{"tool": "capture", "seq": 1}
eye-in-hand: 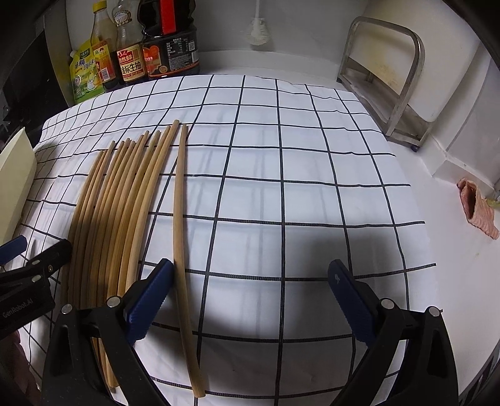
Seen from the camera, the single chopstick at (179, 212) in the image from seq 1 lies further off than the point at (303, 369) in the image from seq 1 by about 51 mm.
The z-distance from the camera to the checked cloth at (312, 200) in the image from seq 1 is 143 mm.
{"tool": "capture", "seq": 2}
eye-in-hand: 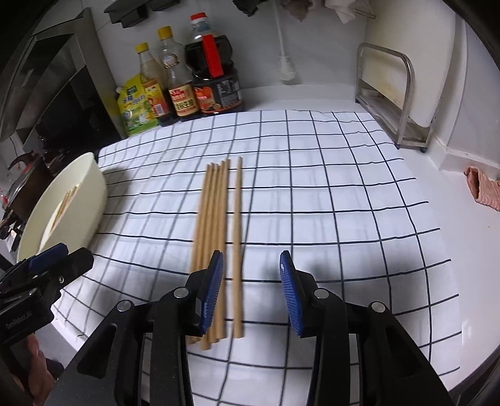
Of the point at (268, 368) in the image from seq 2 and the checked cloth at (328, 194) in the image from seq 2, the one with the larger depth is the checked cloth at (328, 194) in the image from seq 2.
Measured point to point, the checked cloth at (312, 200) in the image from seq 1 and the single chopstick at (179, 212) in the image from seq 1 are 101 mm apart.
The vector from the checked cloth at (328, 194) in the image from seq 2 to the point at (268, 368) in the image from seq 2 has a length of 194 mm.
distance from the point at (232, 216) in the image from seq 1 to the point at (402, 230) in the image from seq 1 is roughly 137 mm
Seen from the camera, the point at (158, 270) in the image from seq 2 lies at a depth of 189 mm.
